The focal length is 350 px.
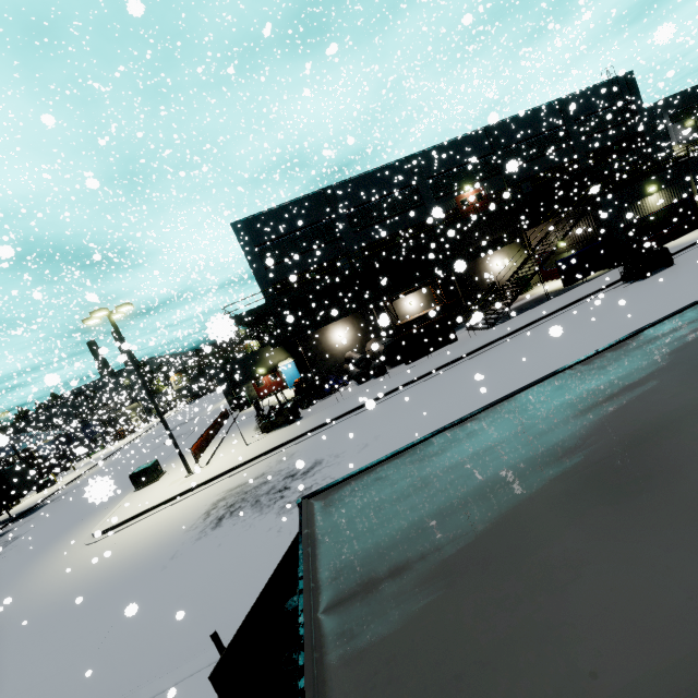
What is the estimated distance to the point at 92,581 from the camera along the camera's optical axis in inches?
491

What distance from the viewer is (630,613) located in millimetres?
1257

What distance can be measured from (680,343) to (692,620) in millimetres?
2657

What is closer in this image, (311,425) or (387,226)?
(311,425)

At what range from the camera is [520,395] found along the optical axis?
3.32 m

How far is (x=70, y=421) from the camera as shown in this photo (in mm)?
61969

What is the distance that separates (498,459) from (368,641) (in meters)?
1.44

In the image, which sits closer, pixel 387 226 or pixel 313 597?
pixel 313 597

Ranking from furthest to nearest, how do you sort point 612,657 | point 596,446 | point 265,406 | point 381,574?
point 265,406 > point 596,446 > point 381,574 > point 612,657

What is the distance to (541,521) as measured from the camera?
1.81m

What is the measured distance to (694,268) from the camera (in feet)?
58.4

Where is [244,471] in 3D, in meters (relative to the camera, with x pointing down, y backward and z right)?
(6.00, -17.06, -5.09)

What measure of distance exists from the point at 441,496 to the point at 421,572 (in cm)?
61

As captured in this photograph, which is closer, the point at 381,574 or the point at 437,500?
the point at 381,574

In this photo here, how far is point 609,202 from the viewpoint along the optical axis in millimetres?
24578

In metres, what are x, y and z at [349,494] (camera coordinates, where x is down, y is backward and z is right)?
(1.21, -2.90, 0.00)

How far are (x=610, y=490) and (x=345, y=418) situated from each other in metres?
16.7

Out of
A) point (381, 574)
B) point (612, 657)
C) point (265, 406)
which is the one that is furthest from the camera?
point (265, 406)

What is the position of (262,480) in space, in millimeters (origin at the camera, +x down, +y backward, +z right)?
(5634, -14961, -3717)

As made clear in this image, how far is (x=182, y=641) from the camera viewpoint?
7668 millimetres

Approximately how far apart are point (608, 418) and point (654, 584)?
4.36ft

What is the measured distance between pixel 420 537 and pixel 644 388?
199 cm

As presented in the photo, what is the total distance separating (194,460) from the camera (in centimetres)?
2256
